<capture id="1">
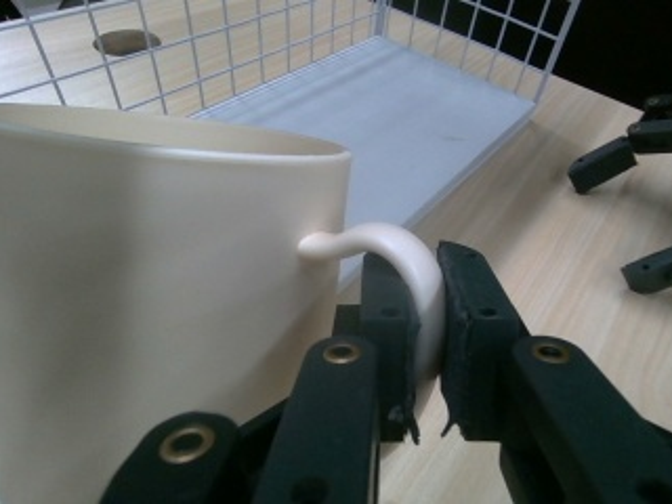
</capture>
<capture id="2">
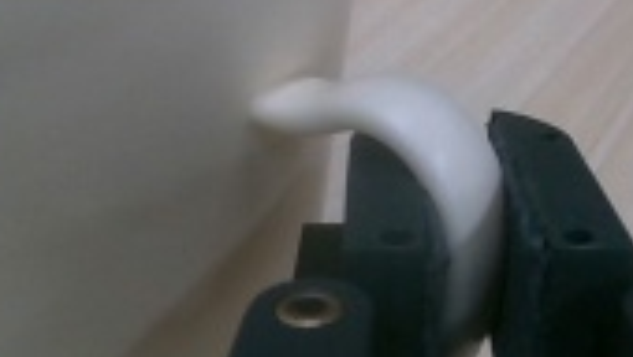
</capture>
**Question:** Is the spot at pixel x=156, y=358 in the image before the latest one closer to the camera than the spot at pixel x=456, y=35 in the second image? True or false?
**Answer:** true

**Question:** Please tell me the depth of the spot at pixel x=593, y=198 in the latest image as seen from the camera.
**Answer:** around 8.4 centimeters

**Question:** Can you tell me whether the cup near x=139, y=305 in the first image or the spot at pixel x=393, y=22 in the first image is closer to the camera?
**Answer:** the cup near x=139, y=305 in the first image

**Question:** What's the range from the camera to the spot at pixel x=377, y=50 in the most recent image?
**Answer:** around 21.5 centimeters

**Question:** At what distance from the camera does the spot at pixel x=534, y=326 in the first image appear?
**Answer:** around 21.6 centimeters

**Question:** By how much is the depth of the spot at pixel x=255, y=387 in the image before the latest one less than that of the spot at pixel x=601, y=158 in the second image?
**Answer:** 9.8 centimeters

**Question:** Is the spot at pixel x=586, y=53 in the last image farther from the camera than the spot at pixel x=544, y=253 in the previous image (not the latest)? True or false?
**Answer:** false

